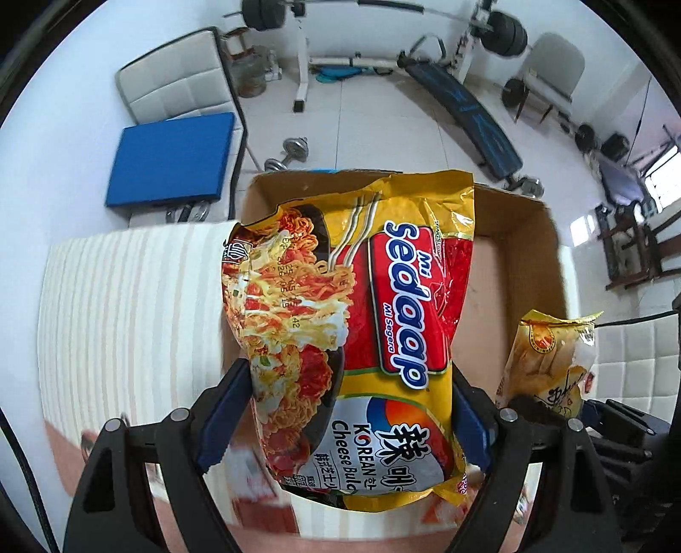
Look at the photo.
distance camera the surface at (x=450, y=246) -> 9.5 cm or so.
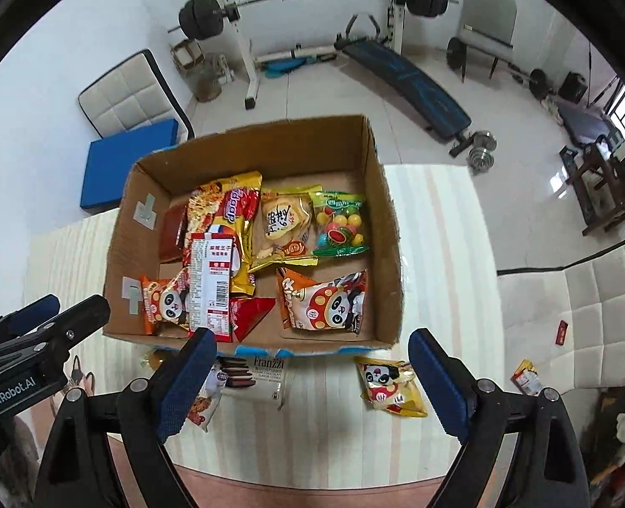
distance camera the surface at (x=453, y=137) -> 118.6 cm or so.
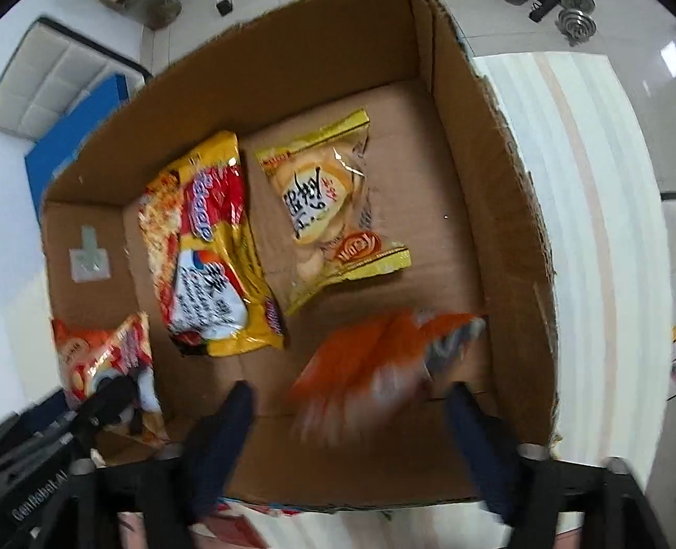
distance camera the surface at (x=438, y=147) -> 20.0 cm or so.
